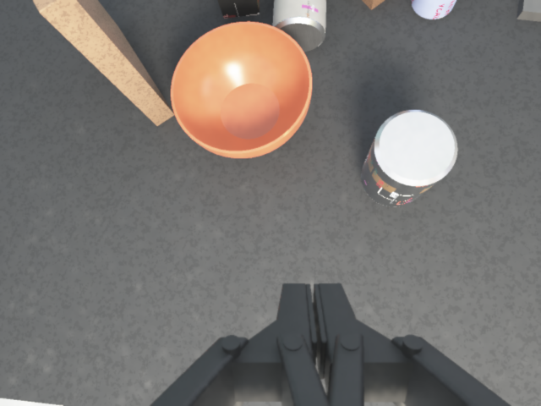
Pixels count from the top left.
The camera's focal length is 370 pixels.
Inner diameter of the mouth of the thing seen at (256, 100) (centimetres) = 15.6
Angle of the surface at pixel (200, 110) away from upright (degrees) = 44
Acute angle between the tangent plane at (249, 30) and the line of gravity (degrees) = 4
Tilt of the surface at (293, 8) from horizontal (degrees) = 8
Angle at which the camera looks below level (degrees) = 77
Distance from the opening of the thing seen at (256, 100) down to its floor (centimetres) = 6.5
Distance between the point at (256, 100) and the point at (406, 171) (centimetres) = 23.0
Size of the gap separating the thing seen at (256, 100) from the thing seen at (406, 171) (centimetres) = 8.0
